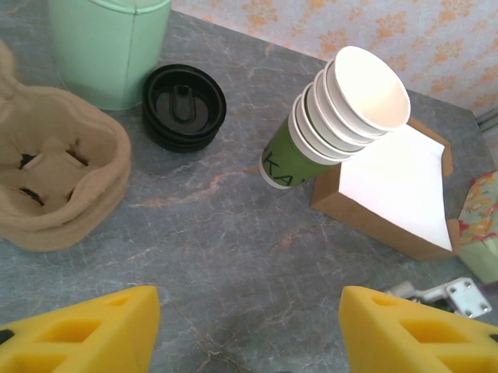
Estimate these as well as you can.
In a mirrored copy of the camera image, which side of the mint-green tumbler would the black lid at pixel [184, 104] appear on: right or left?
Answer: left
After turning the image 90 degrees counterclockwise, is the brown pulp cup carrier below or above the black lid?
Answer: below
